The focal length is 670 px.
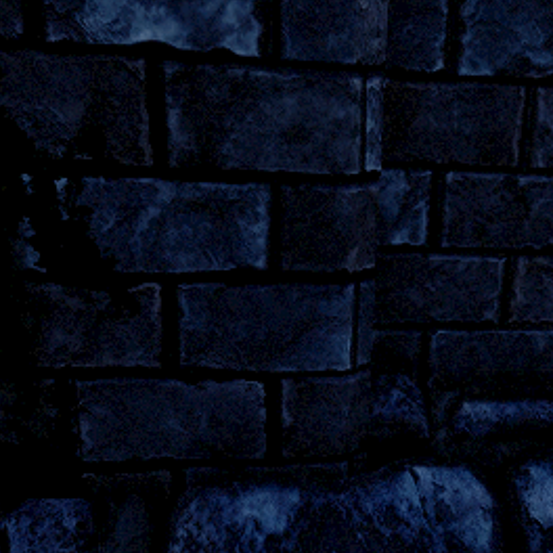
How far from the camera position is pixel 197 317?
4.14ft

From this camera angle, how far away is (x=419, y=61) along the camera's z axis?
55.7 inches

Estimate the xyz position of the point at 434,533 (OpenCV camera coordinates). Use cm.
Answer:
(31, 50, 125)

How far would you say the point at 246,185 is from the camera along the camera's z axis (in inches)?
47.2

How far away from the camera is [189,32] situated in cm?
114

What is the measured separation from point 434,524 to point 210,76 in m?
0.92

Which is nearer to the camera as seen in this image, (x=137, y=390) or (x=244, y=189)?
(x=244, y=189)

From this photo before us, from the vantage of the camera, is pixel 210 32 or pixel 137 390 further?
pixel 137 390

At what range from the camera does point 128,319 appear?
126 cm

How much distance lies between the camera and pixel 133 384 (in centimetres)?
130

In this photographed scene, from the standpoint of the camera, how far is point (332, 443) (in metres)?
1.32

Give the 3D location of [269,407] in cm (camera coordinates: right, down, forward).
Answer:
(-1, 26, 130)

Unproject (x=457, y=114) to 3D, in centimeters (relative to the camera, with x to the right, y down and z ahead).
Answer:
(40, -35, 144)

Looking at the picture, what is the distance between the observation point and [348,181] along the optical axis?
1193 mm

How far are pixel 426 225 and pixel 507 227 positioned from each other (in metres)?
0.19

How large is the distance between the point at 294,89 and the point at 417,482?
0.79 metres

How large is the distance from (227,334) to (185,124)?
375 mm

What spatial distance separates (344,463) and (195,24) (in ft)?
2.79

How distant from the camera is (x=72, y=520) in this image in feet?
4.30

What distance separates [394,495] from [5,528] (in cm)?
72
